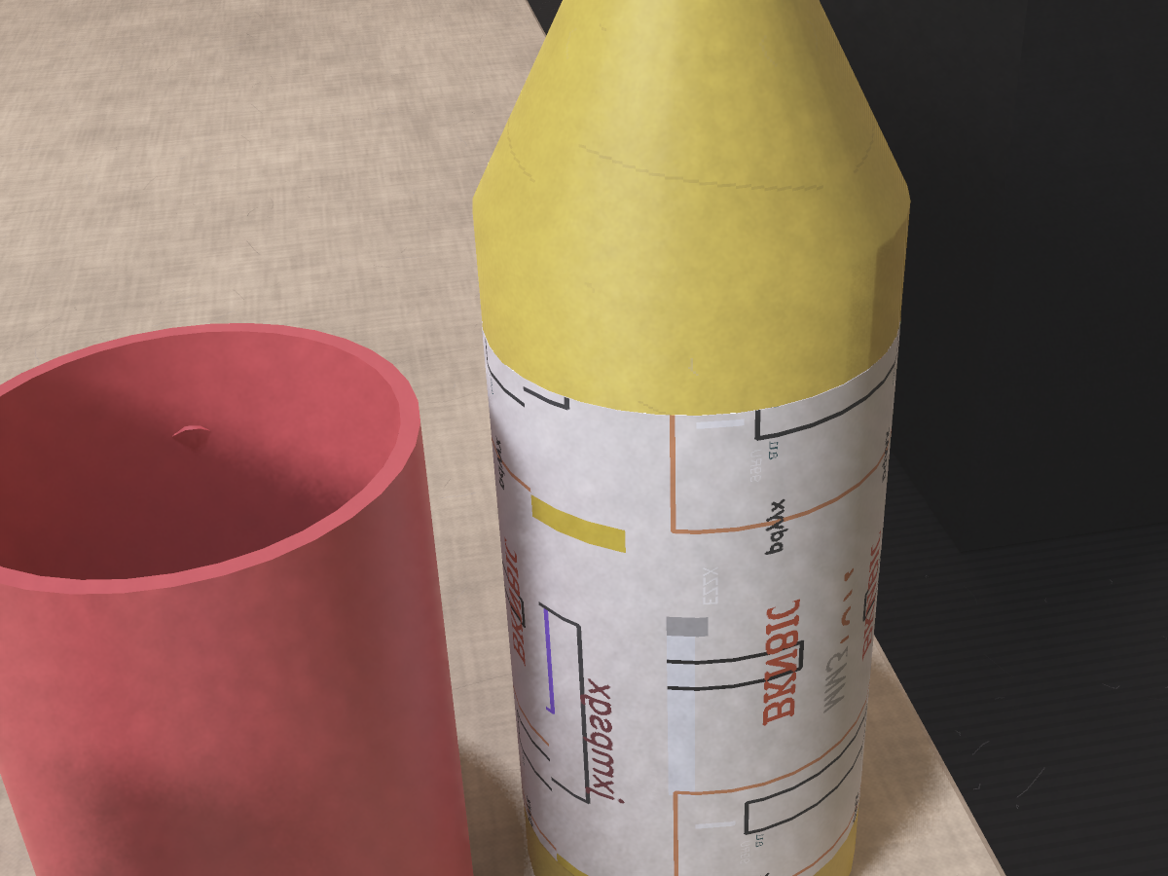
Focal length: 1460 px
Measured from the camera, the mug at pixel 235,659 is 198mm away.
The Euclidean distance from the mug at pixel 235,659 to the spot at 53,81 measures 617mm.
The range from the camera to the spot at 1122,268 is 1318mm.
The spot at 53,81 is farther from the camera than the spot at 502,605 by 370mm.
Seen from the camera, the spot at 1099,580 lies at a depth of 1419mm.
